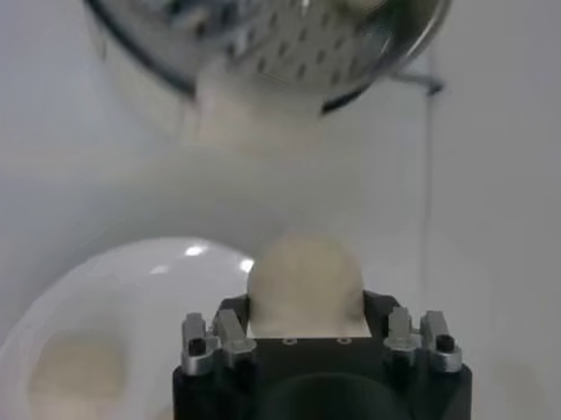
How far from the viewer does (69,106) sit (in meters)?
0.37

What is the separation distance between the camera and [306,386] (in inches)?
5.21

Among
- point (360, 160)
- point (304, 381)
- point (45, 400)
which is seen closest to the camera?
point (304, 381)

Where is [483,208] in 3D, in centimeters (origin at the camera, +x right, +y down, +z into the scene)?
(27.9, -0.2, 50.6)

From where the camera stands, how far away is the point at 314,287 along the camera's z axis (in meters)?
0.23

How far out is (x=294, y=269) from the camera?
229 millimetres

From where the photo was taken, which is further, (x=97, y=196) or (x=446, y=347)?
(x=97, y=196)

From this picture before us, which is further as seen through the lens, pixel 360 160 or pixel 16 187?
pixel 360 160

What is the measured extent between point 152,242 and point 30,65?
0.20 meters

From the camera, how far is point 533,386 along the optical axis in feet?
1.56

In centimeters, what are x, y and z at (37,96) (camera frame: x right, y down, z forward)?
(-22.9, -10.7, 36.0)

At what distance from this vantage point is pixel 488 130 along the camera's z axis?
52.5 centimetres

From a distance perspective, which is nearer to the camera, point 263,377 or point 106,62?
point 263,377

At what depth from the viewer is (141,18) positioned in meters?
0.26

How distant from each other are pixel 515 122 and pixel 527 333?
297mm

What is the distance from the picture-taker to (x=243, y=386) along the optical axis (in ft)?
0.45

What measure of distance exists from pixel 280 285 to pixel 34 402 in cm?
27.7

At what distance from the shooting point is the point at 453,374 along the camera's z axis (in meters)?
0.14

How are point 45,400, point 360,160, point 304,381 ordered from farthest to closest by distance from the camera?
point 360,160, point 45,400, point 304,381

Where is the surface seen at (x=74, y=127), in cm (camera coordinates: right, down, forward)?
(-19.9, -8.0, 36.9)

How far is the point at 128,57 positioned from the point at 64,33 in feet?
0.30

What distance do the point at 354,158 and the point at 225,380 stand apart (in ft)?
1.23

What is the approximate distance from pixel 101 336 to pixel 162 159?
0.602 ft
